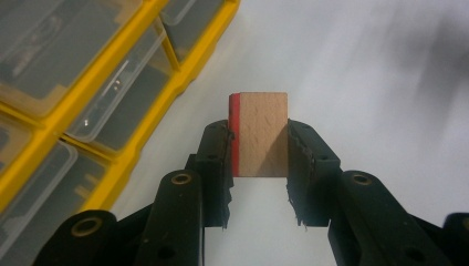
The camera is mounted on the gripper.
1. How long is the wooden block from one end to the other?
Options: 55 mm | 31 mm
31 mm
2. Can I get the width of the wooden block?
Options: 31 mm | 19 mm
19 mm
